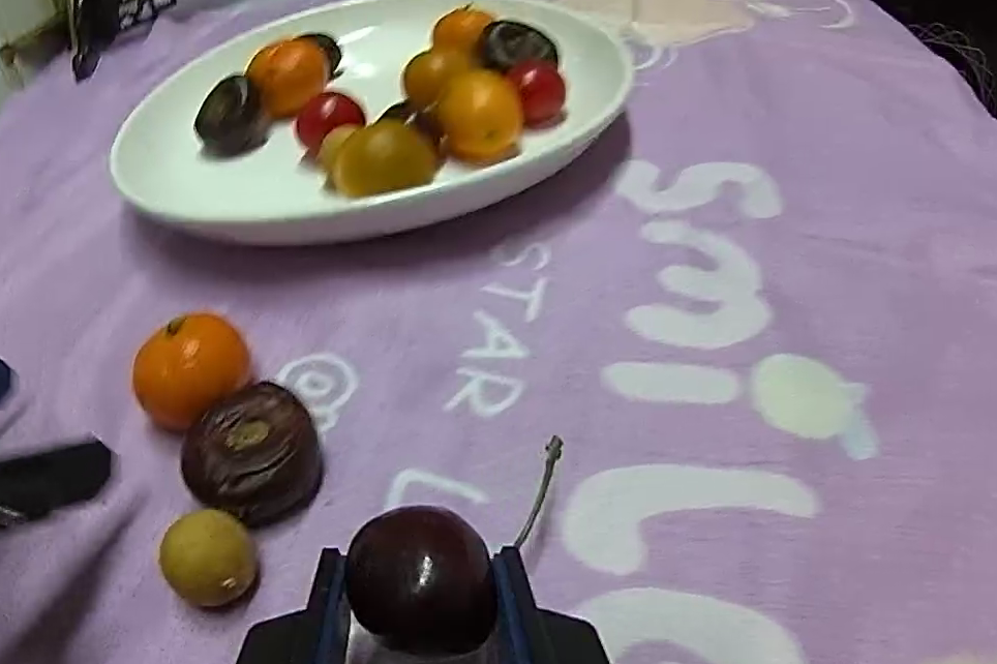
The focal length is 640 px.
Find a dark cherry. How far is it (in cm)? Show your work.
Location: (419, 570)
Endpoints: (345, 580), (493, 580)
Span in pixels = 493 - 345 = 148 px
Physical span ≈ 2.6 cm
Distance from the camera = focal length * physical span / span in pixels = 640 * 2.6 / 148 = 11.2 cm
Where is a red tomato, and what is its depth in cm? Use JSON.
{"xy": [539, 84], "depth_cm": 25.0}
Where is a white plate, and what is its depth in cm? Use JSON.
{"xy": [177, 187], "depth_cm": 27.3}
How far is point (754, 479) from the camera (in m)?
0.152
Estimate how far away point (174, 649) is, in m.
0.145
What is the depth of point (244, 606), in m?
0.152
